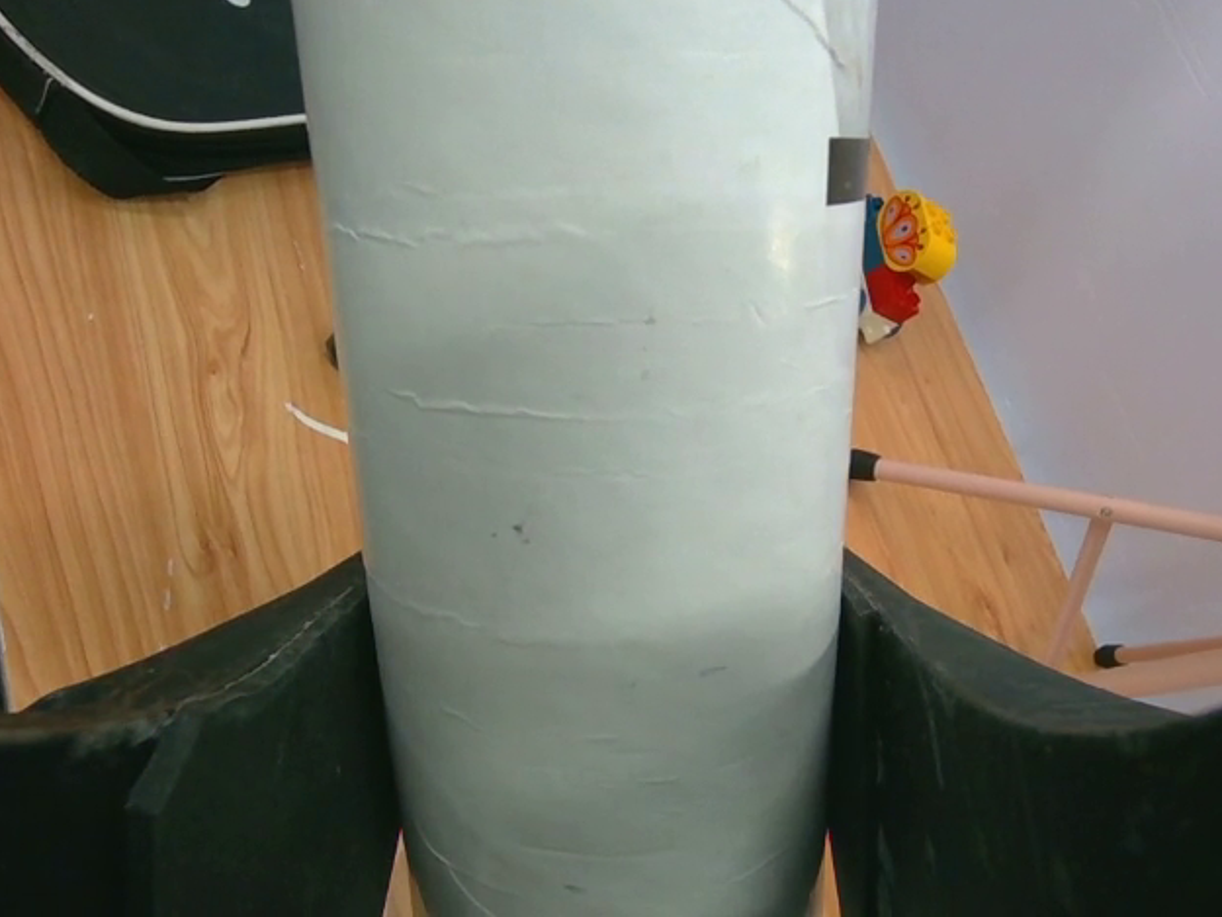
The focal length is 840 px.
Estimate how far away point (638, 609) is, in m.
0.079
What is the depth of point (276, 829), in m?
0.084
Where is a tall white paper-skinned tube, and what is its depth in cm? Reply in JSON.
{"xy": [595, 241], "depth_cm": 6.9}
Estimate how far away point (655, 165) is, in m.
0.068
